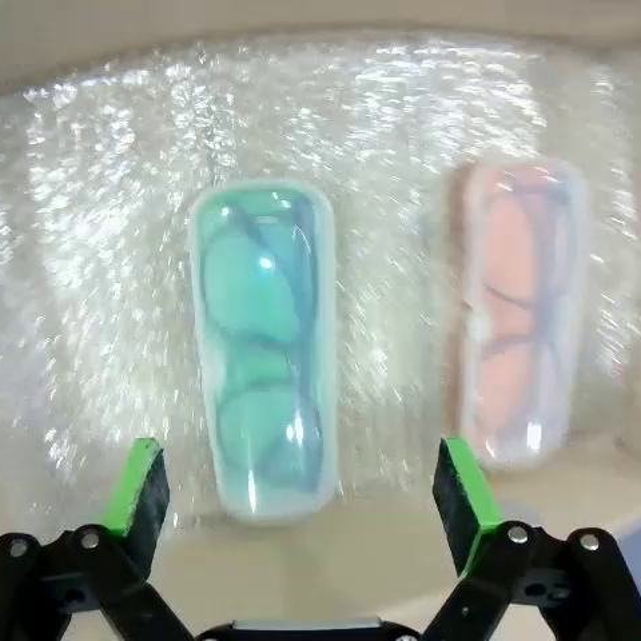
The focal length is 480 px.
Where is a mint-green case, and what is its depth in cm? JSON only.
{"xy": [265, 347], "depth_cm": 20.1}
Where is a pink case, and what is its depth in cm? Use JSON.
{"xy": [524, 307], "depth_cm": 21.8}
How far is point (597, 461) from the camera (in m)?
0.248
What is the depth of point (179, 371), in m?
0.216
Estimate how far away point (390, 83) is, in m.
0.190
